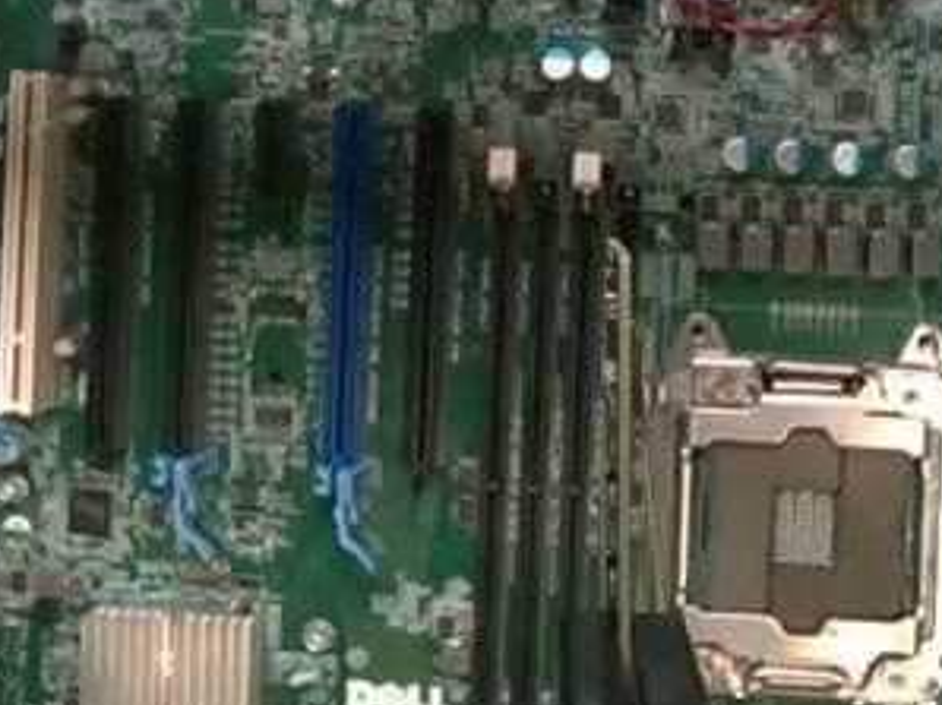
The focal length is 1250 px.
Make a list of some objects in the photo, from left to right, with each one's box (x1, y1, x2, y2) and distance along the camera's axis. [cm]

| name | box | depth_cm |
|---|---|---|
| black RAM slot | [85, 98, 142, 465] | 31.6 |
| black RAM slot | [164, 101, 221, 455] | 31.8 |
| blue expansion slot | [316, 101, 376, 572] | 30.7 |
| black RAM slot | [408, 104, 458, 484] | 31.2 |
| black RAM slot | [560, 196, 607, 616] | 31.3 |

